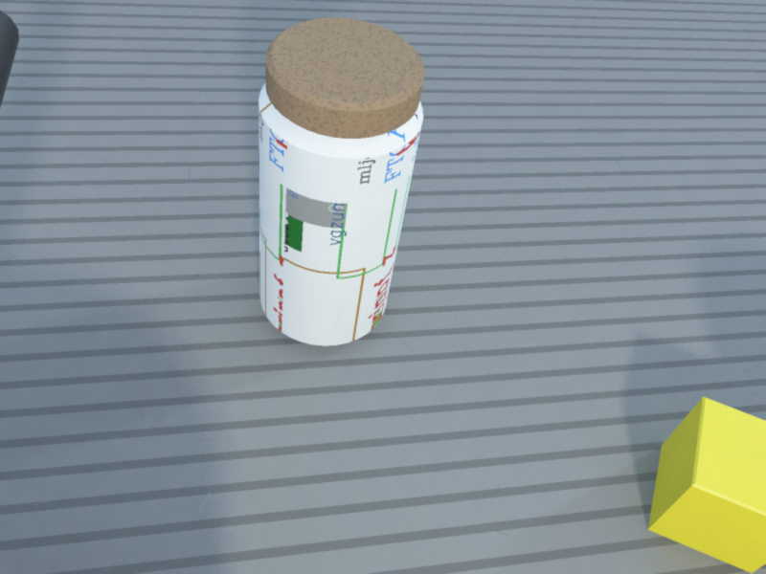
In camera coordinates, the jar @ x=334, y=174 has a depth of 259 millimetres.
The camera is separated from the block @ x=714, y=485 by 273 millimetres.
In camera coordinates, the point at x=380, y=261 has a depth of 307 millimetres.
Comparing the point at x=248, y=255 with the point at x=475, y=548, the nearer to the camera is the point at x=475, y=548.
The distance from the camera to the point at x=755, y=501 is 270 millimetres.
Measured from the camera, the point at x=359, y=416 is 322 millimetres away.
